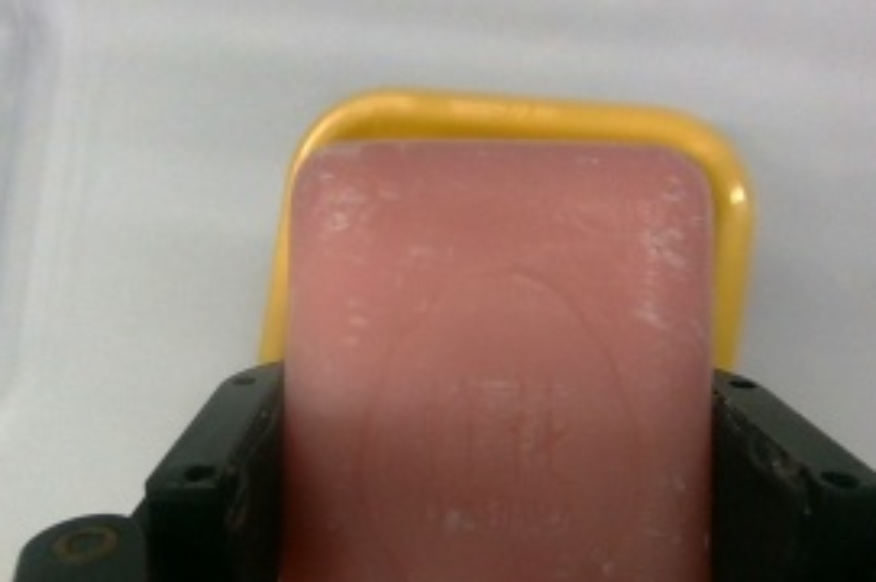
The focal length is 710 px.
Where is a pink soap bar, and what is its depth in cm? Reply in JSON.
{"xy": [496, 560], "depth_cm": 7.8}
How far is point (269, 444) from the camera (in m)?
0.080
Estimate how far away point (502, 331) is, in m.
0.075
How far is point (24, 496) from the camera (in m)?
0.195
